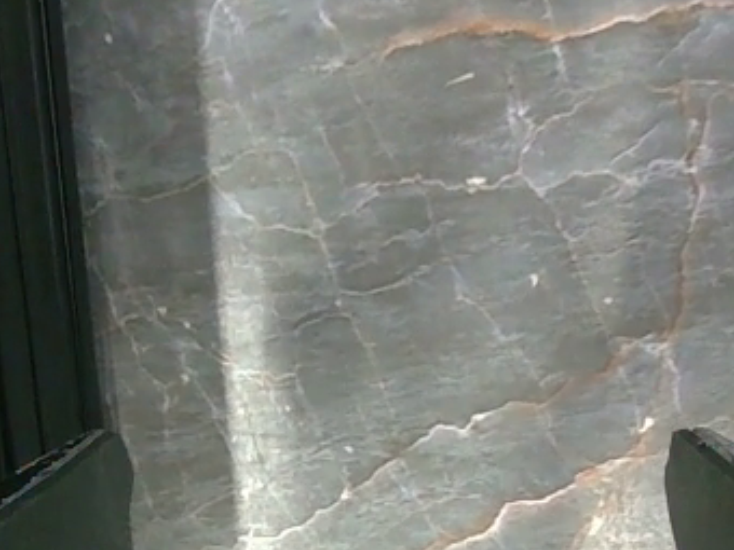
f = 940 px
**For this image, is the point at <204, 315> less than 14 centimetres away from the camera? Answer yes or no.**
no

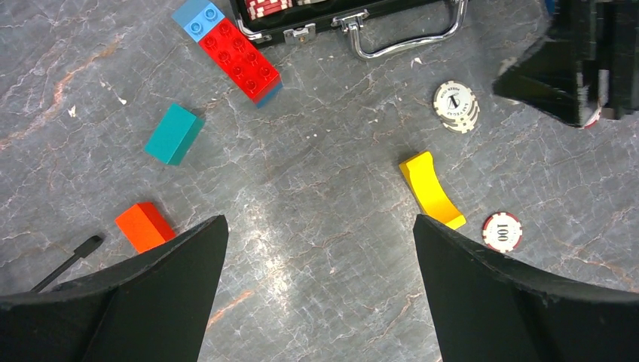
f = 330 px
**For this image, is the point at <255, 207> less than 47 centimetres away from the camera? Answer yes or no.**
yes

